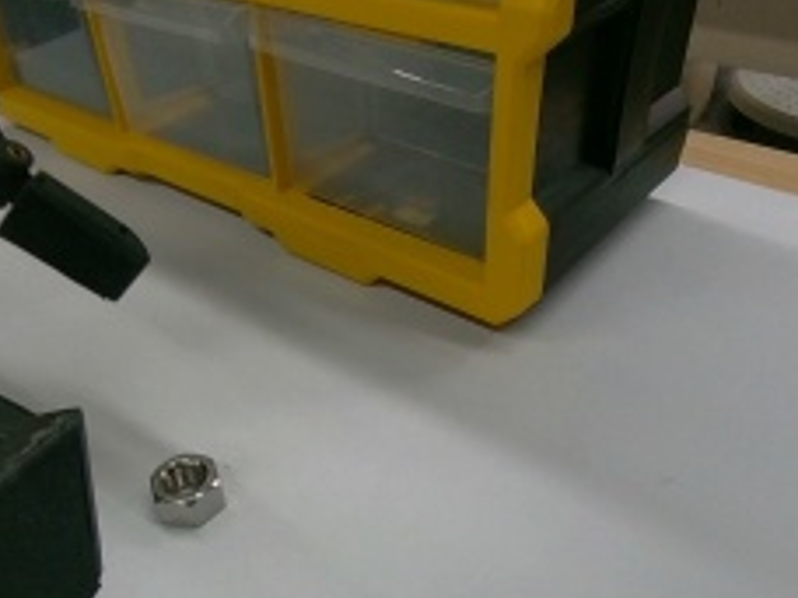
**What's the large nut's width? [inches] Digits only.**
0.8

